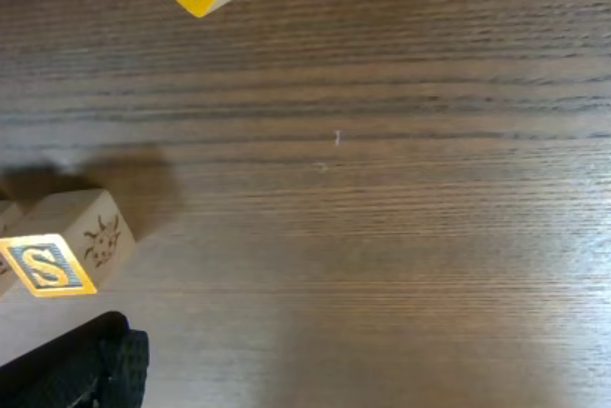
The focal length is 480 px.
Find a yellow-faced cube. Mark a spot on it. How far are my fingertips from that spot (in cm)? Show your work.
Where the fingertips would meet: at (367, 344), depth ~ 9.5 cm
Yellow-faced cube: at (70, 242), depth ~ 17.8 cm
Ahead = object depth - fingertip depth = 17.8 - 9.5 = 8.3 cm
Right of the fingertips ~ -11.1 cm
Down from the fingertips ~ -0.7 cm
Distance = sqrt(ahead**2 + right**2 + down**2) = sqrt(8.3**2 + (-11.1)**2 + (-0.7)**2) = 13.9 cm
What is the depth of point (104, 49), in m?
0.170
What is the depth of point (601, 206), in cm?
17.9
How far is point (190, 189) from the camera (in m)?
0.197
